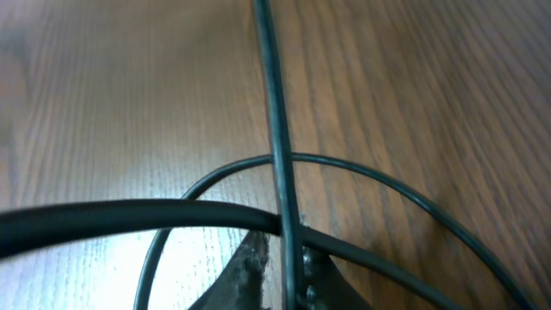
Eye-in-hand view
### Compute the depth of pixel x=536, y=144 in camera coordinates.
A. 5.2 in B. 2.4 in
A

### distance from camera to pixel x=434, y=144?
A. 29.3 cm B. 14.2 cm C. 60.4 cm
B

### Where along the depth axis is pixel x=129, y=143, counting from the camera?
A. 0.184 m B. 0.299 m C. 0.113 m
A

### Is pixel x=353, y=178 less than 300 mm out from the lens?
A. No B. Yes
B

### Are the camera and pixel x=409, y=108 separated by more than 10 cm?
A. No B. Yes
B

